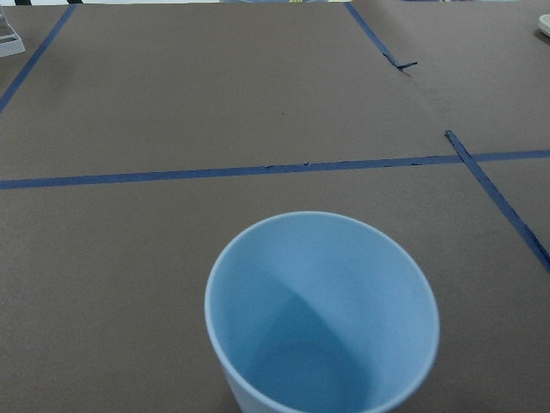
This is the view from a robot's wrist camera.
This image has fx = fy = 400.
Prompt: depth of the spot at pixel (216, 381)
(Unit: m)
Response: 0.198 m.

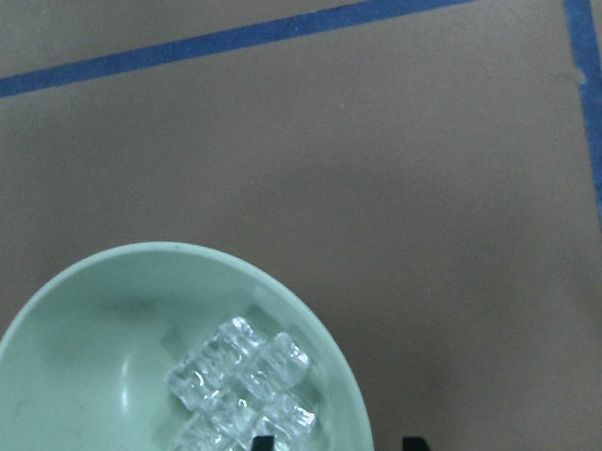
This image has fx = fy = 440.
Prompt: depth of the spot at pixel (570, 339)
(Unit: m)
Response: 0.168 m.

